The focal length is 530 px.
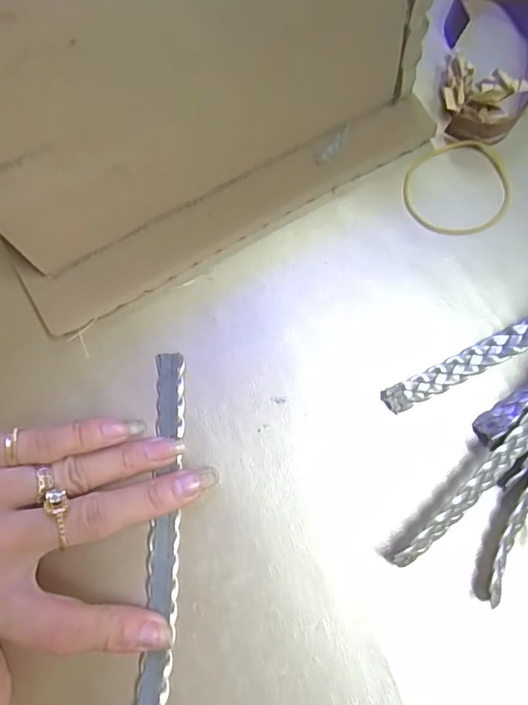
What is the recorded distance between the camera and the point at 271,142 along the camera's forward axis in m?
0.240

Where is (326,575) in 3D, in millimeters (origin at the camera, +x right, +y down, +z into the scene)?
(26, 93, 219)

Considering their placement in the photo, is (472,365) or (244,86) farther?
(472,365)

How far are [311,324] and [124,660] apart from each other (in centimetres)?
16.0

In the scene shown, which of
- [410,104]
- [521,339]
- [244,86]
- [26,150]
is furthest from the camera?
[410,104]

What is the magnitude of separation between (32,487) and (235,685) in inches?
4.38

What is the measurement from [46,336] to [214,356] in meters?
0.078

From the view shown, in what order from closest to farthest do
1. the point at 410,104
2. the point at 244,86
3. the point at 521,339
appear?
1. the point at 244,86
2. the point at 521,339
3. the point at 410,104

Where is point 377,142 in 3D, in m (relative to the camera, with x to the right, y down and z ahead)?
(0.056, -0.103, 0.257)

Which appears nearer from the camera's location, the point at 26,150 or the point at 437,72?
the point at 26,150

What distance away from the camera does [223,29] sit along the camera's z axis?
189mm

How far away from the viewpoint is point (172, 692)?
0.685 feet

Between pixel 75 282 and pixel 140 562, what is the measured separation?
12.7cm

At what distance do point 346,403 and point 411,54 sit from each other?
15.8cm

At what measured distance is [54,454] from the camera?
208mm

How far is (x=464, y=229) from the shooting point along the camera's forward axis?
25.5 cm

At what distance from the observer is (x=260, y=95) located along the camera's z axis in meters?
0.215

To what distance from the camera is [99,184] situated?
21.1cm

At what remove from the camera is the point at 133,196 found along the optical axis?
0.226 metres

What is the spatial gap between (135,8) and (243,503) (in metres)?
0.188

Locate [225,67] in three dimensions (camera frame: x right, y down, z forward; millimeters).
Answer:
(-15, -108, 199)

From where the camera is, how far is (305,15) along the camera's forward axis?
0.646 ft
